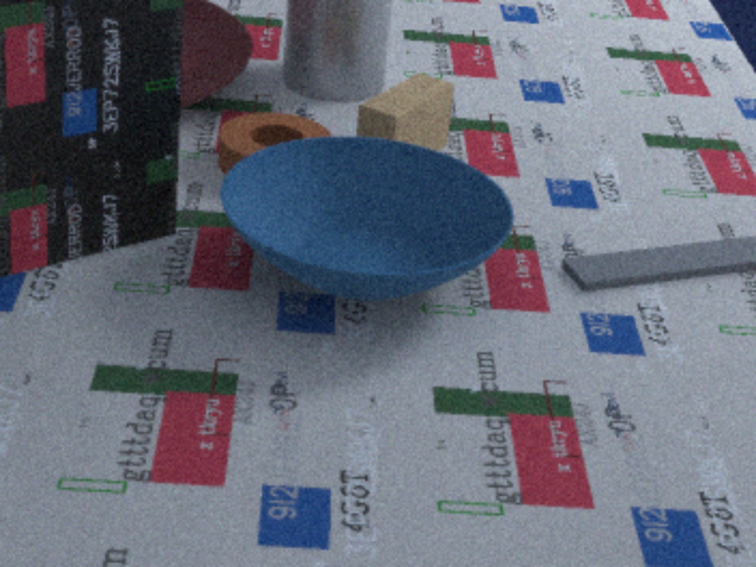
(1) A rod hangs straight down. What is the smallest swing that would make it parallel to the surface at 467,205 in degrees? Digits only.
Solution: 44
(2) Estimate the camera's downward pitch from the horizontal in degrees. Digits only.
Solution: 31
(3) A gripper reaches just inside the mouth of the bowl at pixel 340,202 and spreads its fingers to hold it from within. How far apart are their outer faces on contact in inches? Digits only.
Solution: 5.8
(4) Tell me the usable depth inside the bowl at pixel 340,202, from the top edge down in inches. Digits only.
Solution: 1.5
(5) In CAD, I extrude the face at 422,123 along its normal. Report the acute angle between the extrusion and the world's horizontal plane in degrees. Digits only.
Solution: 0
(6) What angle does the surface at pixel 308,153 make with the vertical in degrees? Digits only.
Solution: 33
